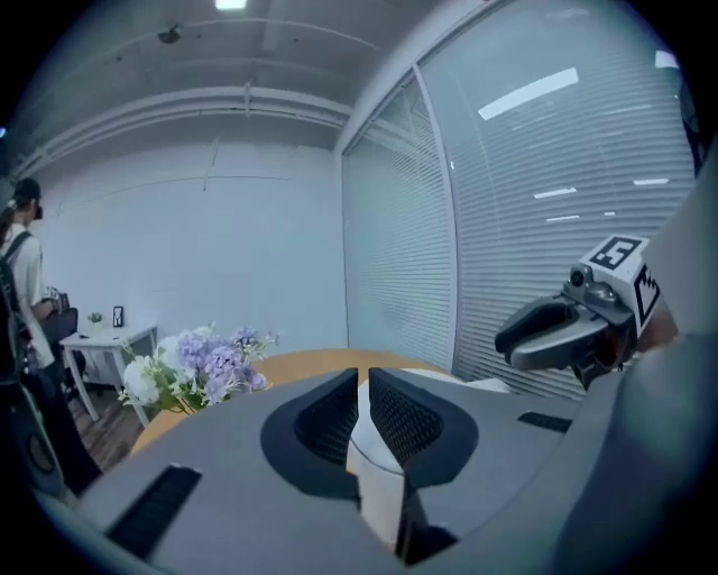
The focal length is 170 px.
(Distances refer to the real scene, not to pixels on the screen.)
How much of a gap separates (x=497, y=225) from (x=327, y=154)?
5.655ft

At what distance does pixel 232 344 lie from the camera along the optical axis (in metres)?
0.205

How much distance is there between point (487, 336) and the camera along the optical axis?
505mm

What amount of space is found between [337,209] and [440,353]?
144.7 cm

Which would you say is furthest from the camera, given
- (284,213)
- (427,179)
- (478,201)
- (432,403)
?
(284,213)

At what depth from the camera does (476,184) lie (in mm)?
481

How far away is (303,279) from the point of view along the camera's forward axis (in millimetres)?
1439

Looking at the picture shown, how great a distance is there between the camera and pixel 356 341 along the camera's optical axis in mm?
1484

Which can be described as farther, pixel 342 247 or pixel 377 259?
pixel 342 247

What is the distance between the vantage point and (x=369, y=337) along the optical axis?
1.268 m

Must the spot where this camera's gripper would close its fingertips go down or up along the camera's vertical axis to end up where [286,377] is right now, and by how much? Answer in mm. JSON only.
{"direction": "down", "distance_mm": 322}

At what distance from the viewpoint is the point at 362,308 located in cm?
131.6

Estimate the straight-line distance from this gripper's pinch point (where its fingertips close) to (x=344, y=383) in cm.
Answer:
2.9

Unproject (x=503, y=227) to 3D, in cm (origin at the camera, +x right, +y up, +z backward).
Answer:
(46.1, 19.2, -43.3)

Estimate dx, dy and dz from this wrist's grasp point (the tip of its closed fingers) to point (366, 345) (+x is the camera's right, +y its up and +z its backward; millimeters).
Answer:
(44, -415, -1207)

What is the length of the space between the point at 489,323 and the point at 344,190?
1499 millimetres

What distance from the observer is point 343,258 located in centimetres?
157.4

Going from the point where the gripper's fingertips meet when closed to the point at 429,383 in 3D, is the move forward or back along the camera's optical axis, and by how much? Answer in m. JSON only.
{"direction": "back", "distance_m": 0.030}

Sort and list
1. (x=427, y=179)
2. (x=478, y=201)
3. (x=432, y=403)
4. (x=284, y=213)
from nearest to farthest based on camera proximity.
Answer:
(x=432, y=403)
(x=478, y=201)
(x=427, y=179)
(x=284, y=213)

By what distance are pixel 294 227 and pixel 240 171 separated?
75.2cm

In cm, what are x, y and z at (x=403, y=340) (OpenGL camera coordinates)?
(24.8, -30.8, -92.7)

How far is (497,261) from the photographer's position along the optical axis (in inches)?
18.34

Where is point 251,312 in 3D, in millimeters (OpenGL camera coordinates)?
(-906, -216, -1275)

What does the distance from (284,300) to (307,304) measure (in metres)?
0.209

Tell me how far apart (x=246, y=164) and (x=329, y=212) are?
3.017ft

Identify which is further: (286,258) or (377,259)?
(286,258)

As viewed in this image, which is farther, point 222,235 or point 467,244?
point 222,235
